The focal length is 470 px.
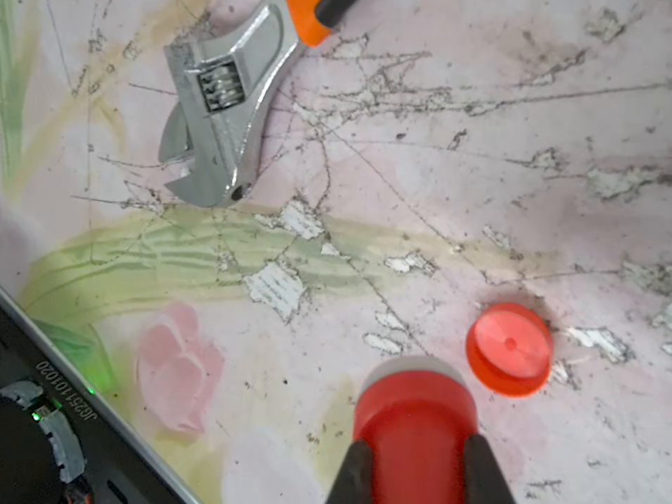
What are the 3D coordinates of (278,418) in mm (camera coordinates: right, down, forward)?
(-22, 64, 215)

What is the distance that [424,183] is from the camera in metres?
0.148

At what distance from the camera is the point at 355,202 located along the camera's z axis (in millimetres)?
164

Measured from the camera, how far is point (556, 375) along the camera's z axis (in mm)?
143

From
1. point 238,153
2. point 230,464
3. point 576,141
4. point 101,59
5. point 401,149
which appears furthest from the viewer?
point 230,464

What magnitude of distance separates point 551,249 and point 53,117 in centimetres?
23.0

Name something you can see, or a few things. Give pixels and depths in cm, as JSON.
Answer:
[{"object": "cap", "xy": [510, 347], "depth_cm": 14.5}]

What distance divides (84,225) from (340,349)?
14.5cm

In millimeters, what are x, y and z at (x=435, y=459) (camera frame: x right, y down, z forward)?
(18, 33, 84)

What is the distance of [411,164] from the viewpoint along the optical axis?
0.149 metres

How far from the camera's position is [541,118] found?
12.4 centimetres

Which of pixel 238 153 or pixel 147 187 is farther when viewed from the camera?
pixel 147 187

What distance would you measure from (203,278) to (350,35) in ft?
0.385

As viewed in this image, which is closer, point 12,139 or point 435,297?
point 435,297

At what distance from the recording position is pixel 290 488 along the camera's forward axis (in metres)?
0.223

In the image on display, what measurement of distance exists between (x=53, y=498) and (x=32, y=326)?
0.085 m

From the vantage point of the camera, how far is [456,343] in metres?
0.159

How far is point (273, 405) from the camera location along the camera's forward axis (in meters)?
0.215
